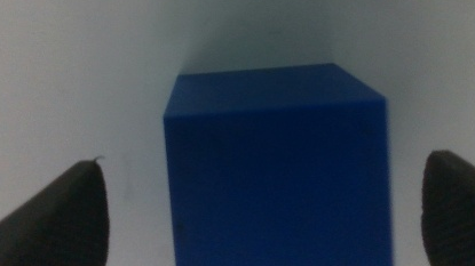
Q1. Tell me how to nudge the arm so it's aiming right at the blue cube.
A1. Right 0.3 cm, up 0.4 cm.

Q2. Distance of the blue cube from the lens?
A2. 12.4 cm.

